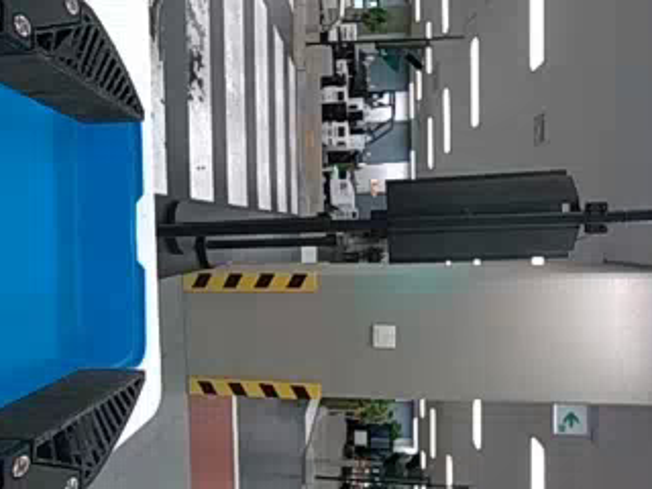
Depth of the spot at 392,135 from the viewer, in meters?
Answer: Roughly 10.374 meters.
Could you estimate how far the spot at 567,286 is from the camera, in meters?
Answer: Approximately 2.372 meters.
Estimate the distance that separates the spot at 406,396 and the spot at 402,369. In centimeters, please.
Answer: I'd say 14.8 centimeters.
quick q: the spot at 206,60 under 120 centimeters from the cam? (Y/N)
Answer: N
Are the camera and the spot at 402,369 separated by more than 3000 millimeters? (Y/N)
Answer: N
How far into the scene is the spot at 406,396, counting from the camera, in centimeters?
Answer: 246.7 centimeters from the camera.
